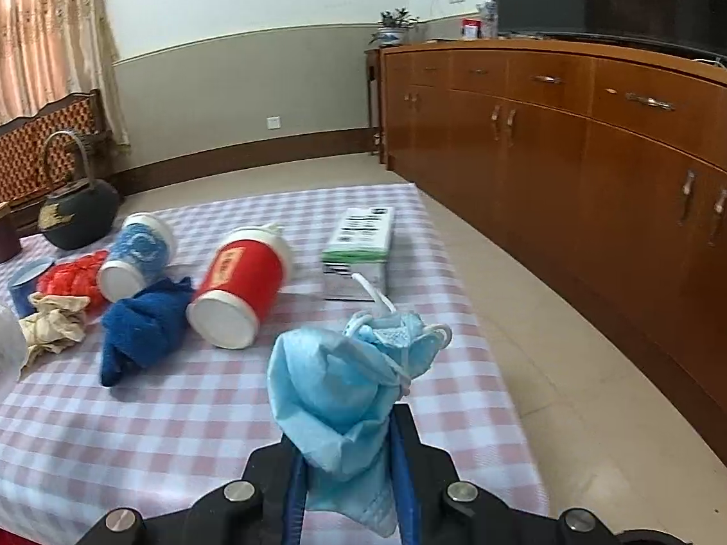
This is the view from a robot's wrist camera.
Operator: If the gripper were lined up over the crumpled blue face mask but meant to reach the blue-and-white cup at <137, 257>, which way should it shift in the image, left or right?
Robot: Left.
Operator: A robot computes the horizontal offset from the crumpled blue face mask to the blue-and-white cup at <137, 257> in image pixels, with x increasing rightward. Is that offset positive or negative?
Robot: Negative.
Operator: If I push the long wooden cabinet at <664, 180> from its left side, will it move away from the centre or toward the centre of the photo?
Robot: Away from the centre.
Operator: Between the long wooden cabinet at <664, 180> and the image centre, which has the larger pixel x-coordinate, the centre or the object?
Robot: The object.
